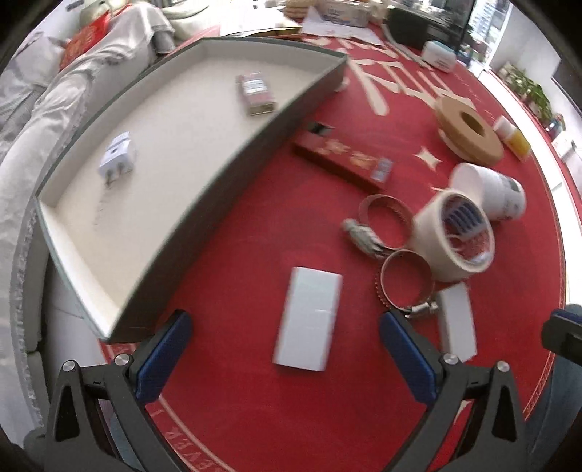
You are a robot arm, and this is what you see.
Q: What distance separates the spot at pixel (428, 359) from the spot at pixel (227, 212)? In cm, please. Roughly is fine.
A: approx. 13 centimeters
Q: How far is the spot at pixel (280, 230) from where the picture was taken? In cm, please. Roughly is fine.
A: approx. 13 centimeters
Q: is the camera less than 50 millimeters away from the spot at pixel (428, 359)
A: no
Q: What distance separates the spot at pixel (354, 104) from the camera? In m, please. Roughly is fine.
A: approx. 0.17 meters
